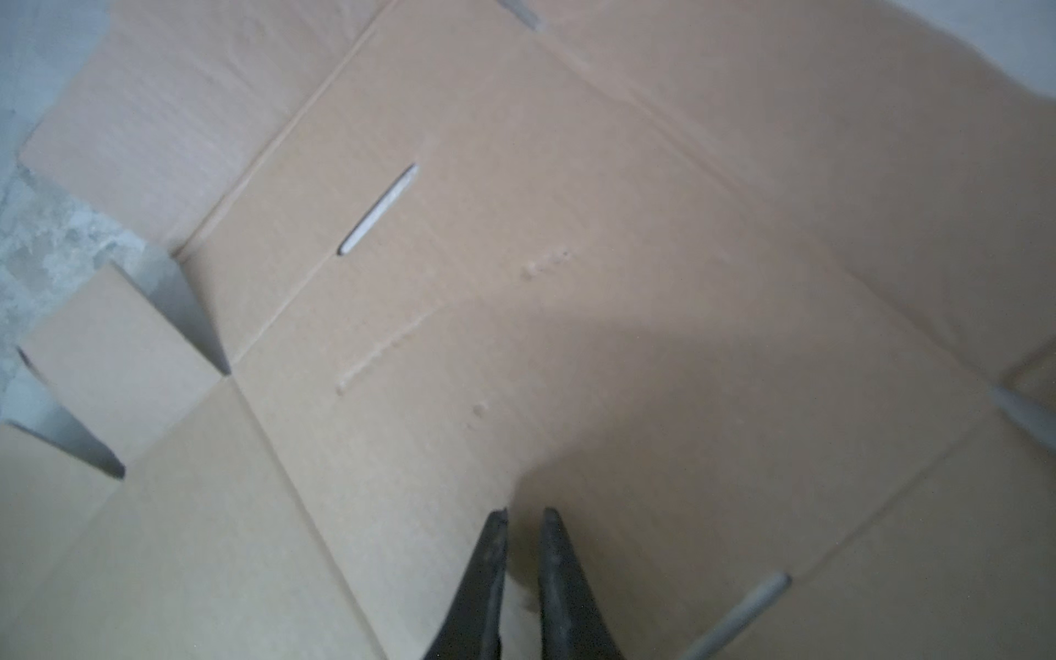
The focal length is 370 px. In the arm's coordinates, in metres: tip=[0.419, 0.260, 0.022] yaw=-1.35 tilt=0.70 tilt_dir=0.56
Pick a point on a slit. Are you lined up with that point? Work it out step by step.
Slit: at (379, 209)
Where the gripper would land if lowered vertically: (521, 533)
Error right in the image ≈ -0.050 m
Error up in the image ≈ 0.093 m
Image right, in the arm's axes = (cos(yaw), sin(yaw)) = (cos(-1.35), sin(-1.35)) = (0.219, -0.976)
Image up, in the arm's axes = (-sin(yaw), cos(yaw)) = (0.976, 0.219)
Move = error right × image right + error up × image up = -0.050 × (0.219, -0.976) + 0.093 × (0.976, 0.219) = (0.080, 0.069) m
Target = tip + move = (0.419, 0.260) + (0.080, 0.069) = (0.499, 0.329) m
Distance to move = √(0.080² + 0.069²) = 0.106 m
Lined up (within 0.02 m)? 0.106 ≥ 0.02, so no
